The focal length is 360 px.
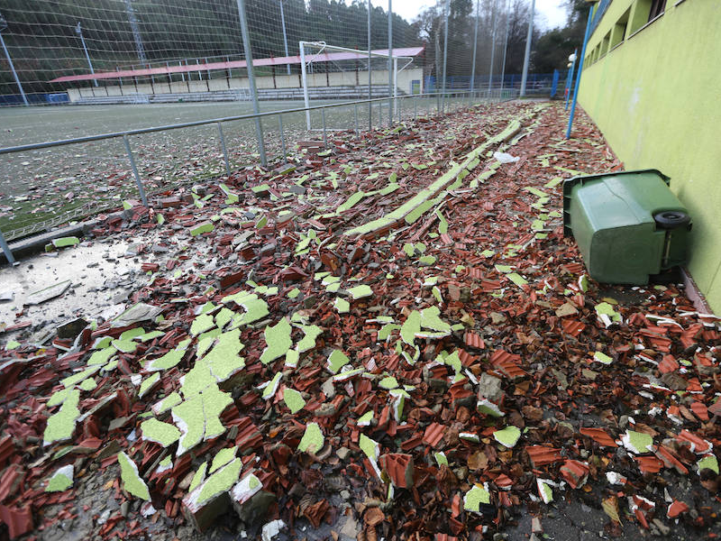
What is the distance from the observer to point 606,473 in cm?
174

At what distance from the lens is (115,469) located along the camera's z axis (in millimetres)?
1978

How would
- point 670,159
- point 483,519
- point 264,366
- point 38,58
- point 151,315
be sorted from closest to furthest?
point 483,519, point 264,366, point 151,315, point 670,159, point 38,58

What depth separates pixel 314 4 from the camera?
43.7 feet

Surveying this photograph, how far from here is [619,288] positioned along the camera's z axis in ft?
9.87

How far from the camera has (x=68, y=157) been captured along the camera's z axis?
31.6ft

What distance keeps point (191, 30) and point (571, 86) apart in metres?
21.4

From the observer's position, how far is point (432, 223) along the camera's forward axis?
4.59 metres

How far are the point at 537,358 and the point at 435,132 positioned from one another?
10741mm

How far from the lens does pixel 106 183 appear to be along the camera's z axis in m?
6.88

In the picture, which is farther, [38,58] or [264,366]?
[38,58]

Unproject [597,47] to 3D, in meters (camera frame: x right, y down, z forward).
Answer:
(11.16, -10.50, 16.52)

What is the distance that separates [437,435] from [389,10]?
506 inches

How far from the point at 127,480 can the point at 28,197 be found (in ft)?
21.0

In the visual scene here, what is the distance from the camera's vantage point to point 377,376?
2353mm

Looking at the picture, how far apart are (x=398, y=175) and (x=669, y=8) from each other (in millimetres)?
4503

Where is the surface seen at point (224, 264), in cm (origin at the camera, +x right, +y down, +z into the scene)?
(-143, -6, 393)

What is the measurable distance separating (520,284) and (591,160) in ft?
19.6

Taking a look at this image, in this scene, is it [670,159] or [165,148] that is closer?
[670,159]

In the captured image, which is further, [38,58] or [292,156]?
[38,58]

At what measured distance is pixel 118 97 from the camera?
34.7m

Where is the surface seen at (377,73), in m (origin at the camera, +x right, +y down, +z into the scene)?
(1.43, -16.09, 29.56)

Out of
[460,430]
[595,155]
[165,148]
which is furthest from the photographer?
[165,148]
